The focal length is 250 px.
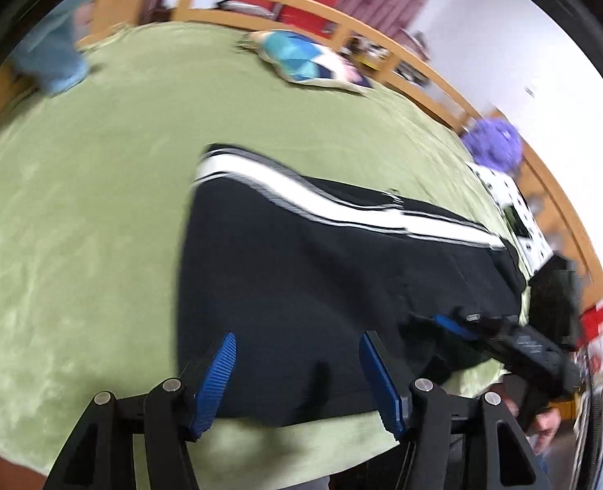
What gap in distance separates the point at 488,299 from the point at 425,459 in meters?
0.461

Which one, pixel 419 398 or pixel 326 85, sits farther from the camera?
pixel 326 85

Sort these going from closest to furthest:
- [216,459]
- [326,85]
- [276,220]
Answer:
[216,459] < [276,220] < [326,85]

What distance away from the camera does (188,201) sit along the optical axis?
23.8cm

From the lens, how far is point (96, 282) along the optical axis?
156 mm

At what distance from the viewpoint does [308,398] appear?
0.568ft

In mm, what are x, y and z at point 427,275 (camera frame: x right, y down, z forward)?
(176, 39, 318)

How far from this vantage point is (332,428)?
0.574 ft

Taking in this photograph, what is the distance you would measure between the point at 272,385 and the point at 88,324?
156 millimetres

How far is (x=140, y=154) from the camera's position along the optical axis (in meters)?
0.247

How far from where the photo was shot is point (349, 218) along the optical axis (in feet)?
0.968

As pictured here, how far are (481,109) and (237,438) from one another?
207.5 cm

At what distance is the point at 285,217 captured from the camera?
253 mm

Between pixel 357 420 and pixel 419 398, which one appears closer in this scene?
pixel 419 398

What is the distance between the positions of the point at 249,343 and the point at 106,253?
15.0cm

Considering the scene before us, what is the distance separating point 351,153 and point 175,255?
36.5cm

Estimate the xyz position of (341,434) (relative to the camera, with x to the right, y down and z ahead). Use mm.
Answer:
(37, 167, 175)

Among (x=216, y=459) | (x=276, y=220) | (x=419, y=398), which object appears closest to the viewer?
(x=419, y=398)

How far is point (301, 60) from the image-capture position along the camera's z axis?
522 mm

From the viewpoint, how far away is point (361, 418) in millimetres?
190

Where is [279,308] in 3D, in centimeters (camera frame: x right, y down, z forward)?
(-1.8, 5.2, 20.3)

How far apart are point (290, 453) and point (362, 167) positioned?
435 mm

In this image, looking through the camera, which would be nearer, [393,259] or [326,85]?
[393,259]
